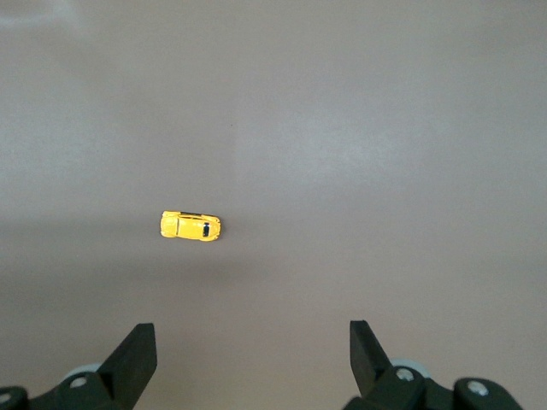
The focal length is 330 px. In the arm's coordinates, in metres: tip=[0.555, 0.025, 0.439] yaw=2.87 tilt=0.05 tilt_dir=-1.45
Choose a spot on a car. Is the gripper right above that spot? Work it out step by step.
Car: at (191, 227)
Where the gripper would land: (272, 222)
Offset right in the image ~ -0.137 m
Offset up in the image ~ -0.004 m
Image right, in the arm's axes = (cos(yaw), sin(yaw)) = (cos(2.87), sin(2.87)) = (-0.963, 0.268)
Image up, in the arm's axes = (-sin(yaw), cos(yaw)) = (-0.268, -0.963)
Move = offset right * image right + offset up * image up = -0.137 * (-0.963, 0.268) + (-0.004) * (-0.268, -0.963) = (0.133, -0.033) m
New position = tip + move = (0.555, 0.025) + (0.133, -0.033) = (0.688, -0.008) m
Distance to move = sqrt(0.133**2 + (-0.033)**2) = 0.137 m
Lined up (within 0.02 m)? 0.137 >= 0.02, so no
